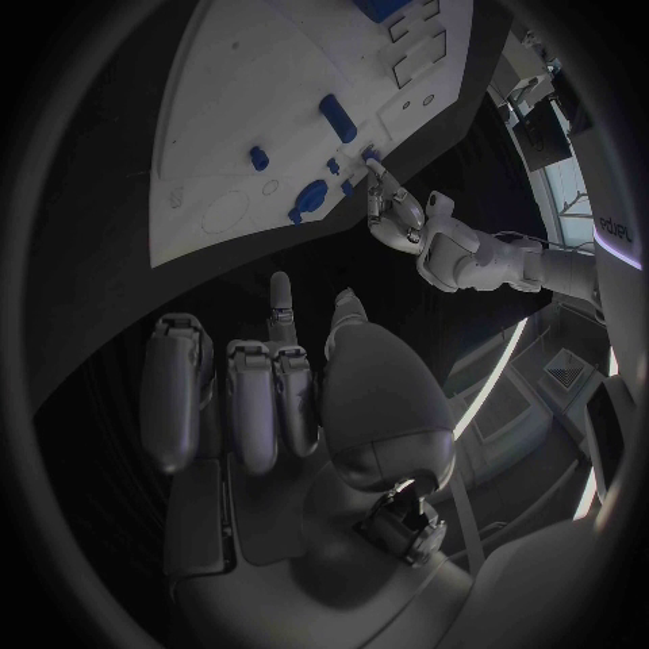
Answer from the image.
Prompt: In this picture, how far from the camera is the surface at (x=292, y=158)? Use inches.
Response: 6.4

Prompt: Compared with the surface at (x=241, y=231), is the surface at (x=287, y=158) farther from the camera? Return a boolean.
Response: False

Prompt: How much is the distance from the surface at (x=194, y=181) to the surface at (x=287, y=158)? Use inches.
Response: 3.7

